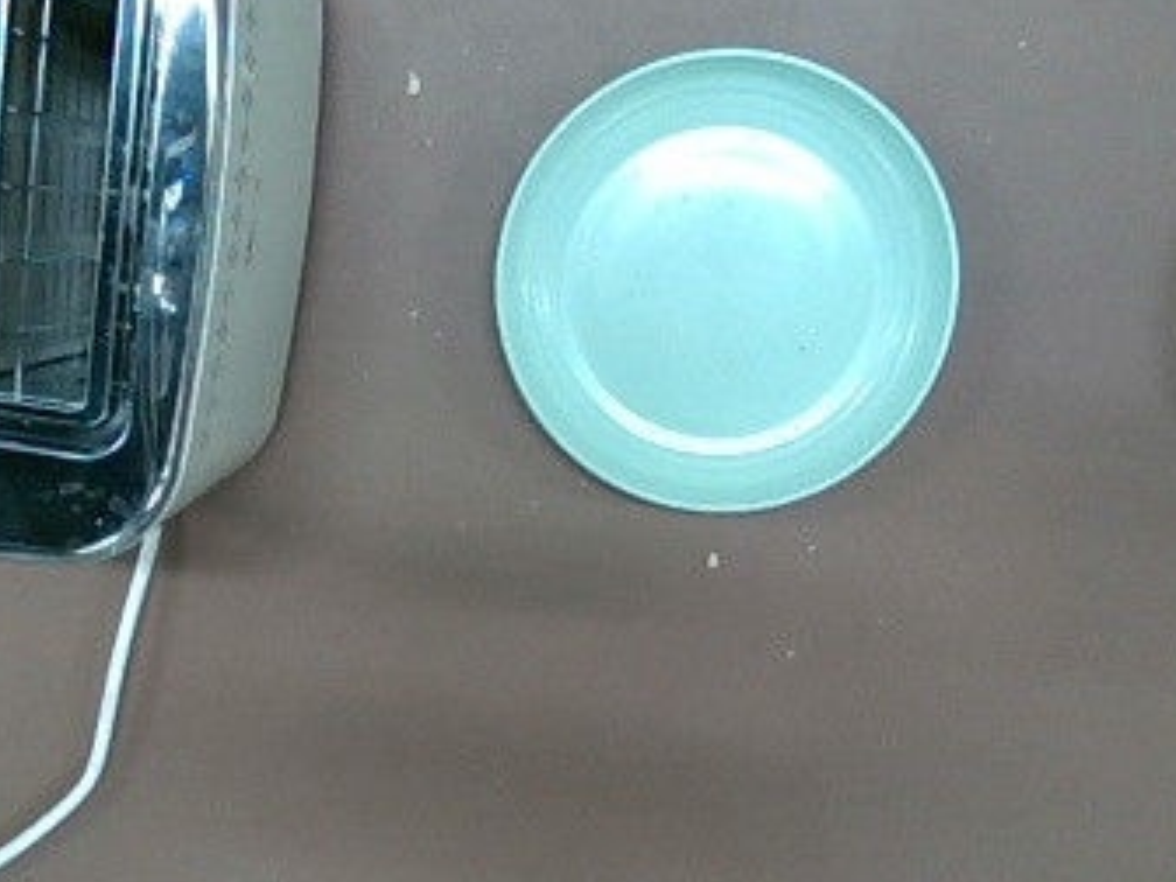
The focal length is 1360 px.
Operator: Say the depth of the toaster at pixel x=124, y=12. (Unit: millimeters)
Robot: 420
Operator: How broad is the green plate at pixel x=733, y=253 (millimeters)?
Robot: 197
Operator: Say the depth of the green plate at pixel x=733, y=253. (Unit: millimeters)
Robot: 599
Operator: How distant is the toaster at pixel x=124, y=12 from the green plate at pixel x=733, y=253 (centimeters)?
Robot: 28.7
